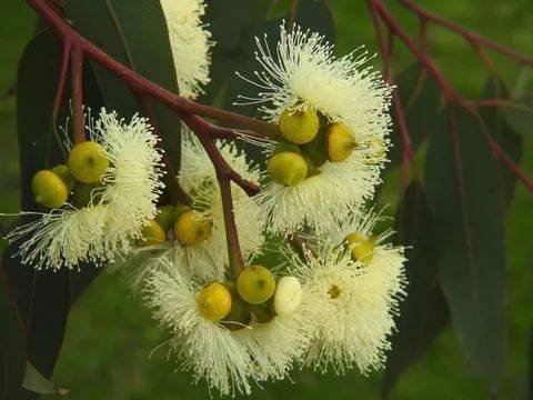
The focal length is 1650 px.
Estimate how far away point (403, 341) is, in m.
0.402
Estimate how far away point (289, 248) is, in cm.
30.1
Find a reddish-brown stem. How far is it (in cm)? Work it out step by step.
Location: (224, 187)
Endpoints: (199, 117), (243, 268)
Size in pixels = √((243 − 199)² + (268 − 117)²) = 157 px
Actual size ≈ 2.7 cm
Distance from the camera = focal length × actual size / size in pixels = 1650 × 2.7 / 157 = 28.4 cm
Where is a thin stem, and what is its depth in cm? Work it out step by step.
Location: (166, 159)
Endpoints: (139, 93), (183, 202)
Size in pixels = √((183 − 139)² + (202 − 93)²) = 118 px
Actual size ≈ 2.1 cm
Distance from the camera = focal length × actual size / size in pixels = 1650 × 2.1 / 118 = 29.4 cm
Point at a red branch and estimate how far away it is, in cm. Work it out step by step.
Location: (78, 97)
Endpoints: (74, 47), (79, 142)
Size in pixels = √((79 − 74)² + (142 − 47)²) = 95 px
Actual size ≈ 1.6 cm
Distance from the camera = focal length × actual size / size in pixels = 1650 × 1.6 / 95 = 27.8 cm
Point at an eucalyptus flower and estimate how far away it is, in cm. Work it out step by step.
Location: (320, 115)
Endpoints: (315, 35), (324, 228)
Size in pixels = √((324 − 315)² + (228 − 35)²) = 193 px
Actual size ≈ 3.3 cm
Distance from the camera = focal length × actual size / size in pixels = 1650 × 3.3 / 193 = 28.2 cm
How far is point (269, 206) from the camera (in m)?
0.283
